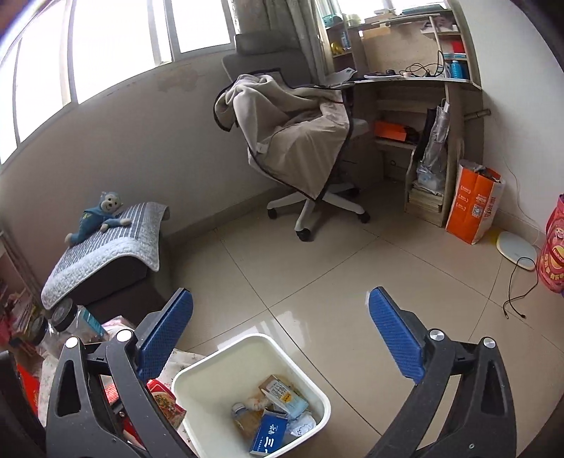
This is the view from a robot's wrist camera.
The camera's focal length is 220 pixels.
Estimate how far from the lens the surface at column 256, row 49 is. Answer: Roughly 90.9 cm from the viewpoint.
How far is the surface at column 187, row 240 away from the surface at column 142, row 182? Answer: roughly 45.5 cm
What is the direct line distance between the surface at column 155, row 289 and the surface at column 256, row 49? Answer: About 128.6 cm, straight-line.
the surface at column 155, row 289 vs the surface at column 142, row 182, which is further away Answer: Probably the surface at column 142, row 182.
Estimate depth: the surface at column 422, row 296. Answer: It's about 61.8 cm away.
